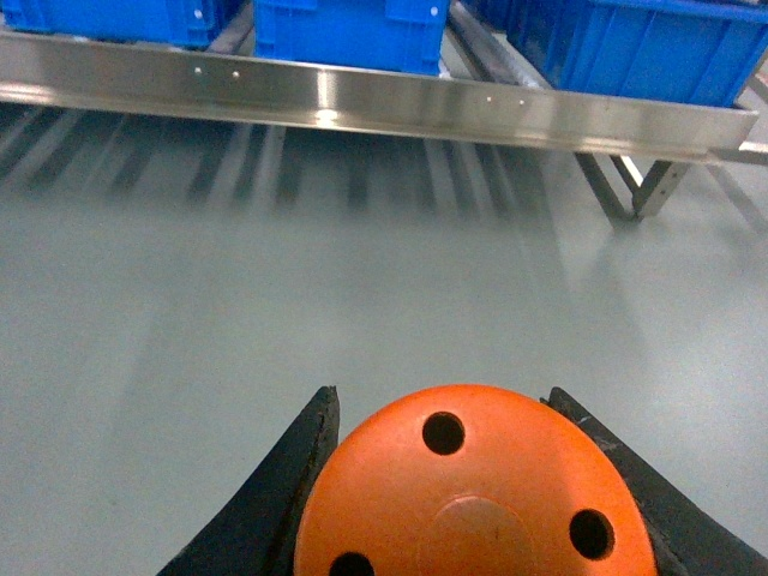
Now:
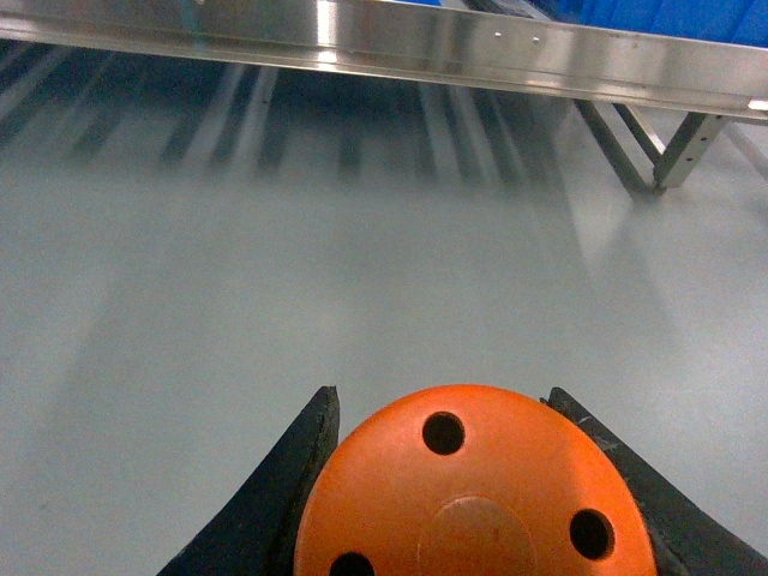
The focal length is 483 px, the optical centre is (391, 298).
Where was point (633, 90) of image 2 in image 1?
[606, 141]
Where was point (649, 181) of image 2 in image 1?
[629, 209]
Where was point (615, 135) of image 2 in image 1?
[599, 163]
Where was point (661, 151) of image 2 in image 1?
[639, 183]
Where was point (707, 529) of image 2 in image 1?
on the gripper
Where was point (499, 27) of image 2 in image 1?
[489, 93]
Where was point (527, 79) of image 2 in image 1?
[515, 134]
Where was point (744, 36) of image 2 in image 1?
[700, 98]
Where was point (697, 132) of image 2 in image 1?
[669, 169]
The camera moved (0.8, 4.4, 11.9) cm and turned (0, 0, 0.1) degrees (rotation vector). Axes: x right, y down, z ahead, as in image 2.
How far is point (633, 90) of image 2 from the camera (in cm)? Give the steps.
In image 1: (606, 141)
Lens distortion: small
Corrected for the turn = (606, 141) rotated by (0, 0, -0.1) degrees = (606, 141)
Parallax in y = 141 - 90 = 51 px
Pixels from centre = 141 - 298 = -157 px
Depth = (focal length × move down - pixels from centre × move ahead) / parallax = (483 × 4.4 - (-157) × 11.9) / 51 = (2125.2 - (-1868.3)) / 51 = 3993.5 / 51 = 78.3 cm
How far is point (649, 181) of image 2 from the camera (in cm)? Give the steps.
In image 1: (629, 209)
Lens distortion: small
Corrected for the turn = (629, 209) rotated by (0, 0, -0.1) degrees = (629, 209)
Parallax in y = 209 - 181 = 28 px
Pixels from centre = 209 - 298 = -89 px
Depth = (focal length × move down - pixels from centre × move ahead) / parallax = (483 × 4.4 - (-89) × 11.9) / 28 = (2125.2 - (-1059.1)) / 28 = 3184.3 / 28 = 113.7 cm
